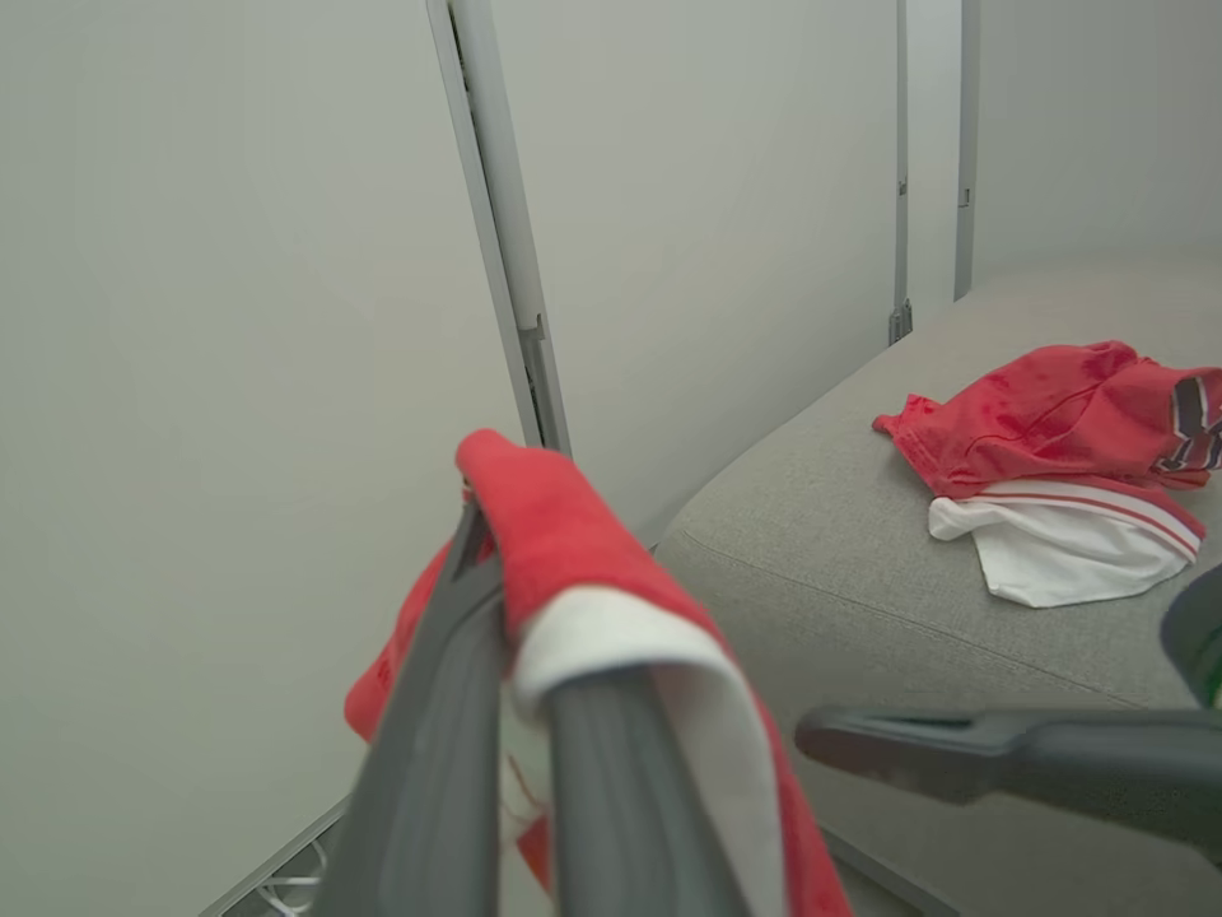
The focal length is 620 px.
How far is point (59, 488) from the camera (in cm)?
46.7
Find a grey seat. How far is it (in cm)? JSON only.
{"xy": [862, 619], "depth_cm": 43.6}
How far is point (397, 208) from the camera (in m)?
0.613
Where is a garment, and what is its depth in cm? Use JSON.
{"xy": [1049, 454], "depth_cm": 40.5}
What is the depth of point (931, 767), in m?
0.094
